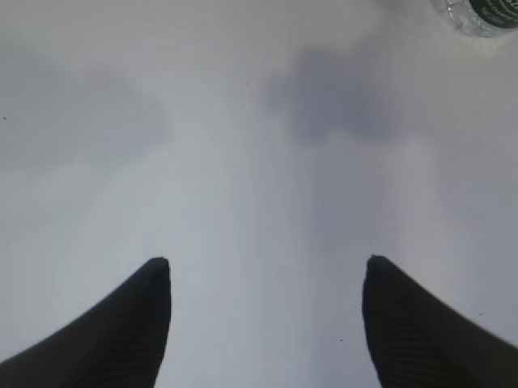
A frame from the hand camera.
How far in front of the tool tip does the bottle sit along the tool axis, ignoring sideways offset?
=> Roughly 181 mm ahead of the tips.
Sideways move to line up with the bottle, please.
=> About 139 mm to the right.
